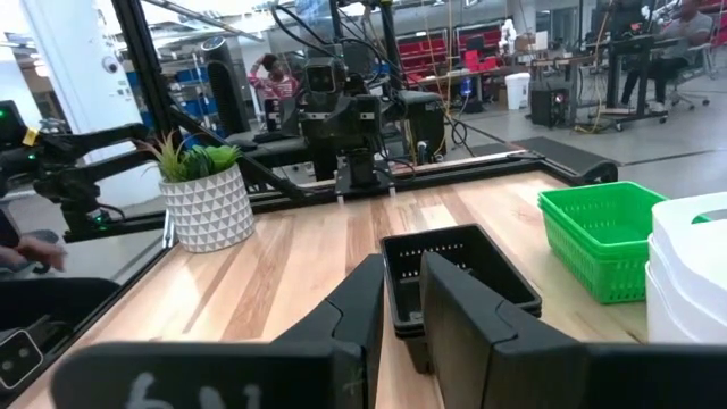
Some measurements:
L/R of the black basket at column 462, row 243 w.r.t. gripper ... right
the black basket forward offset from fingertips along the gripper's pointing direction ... 28 cm
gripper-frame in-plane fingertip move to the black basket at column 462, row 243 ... 10 cm right, then 13 cm down
